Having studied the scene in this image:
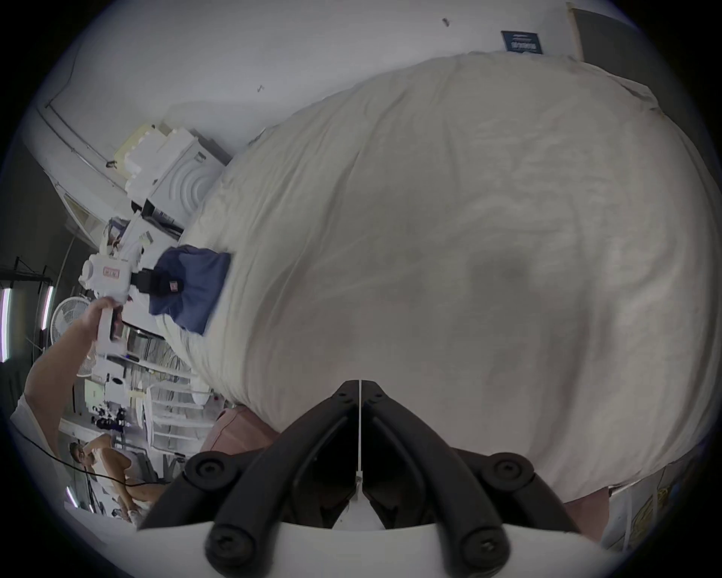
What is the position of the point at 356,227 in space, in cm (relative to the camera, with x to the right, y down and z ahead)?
(-0.6, -6.9, 23.3)

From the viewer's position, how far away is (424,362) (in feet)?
0.492

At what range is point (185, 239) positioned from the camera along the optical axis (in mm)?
750

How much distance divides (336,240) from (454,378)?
18.6 centimetres

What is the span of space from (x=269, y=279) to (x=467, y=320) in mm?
245

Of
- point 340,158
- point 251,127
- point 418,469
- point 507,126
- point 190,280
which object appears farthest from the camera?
point 251,127

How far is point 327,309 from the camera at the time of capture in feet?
0.683

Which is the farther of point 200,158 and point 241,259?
point 200,158

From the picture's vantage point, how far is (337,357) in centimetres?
18.4

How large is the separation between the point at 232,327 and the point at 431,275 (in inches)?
11.21

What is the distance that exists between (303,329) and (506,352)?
0.186 meters

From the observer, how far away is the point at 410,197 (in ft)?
0.705

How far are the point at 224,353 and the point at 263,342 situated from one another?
0.335 feet

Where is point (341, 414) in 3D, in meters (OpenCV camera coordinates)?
(-0.008, 0.048, 0.073)

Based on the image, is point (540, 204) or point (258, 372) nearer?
point (540, 204)

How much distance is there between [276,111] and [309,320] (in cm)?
132.8

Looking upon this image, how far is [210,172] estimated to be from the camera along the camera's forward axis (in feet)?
3.499

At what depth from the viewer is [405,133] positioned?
26.7cm

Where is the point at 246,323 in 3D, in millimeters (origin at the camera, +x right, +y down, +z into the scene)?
(-159, 47, 266)

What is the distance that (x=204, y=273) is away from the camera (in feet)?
1.137

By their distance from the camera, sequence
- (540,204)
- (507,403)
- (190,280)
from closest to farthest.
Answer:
(507,403), (540,204), (190,280)

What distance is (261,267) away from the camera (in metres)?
0.295

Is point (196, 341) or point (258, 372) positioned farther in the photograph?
point (196, 341)
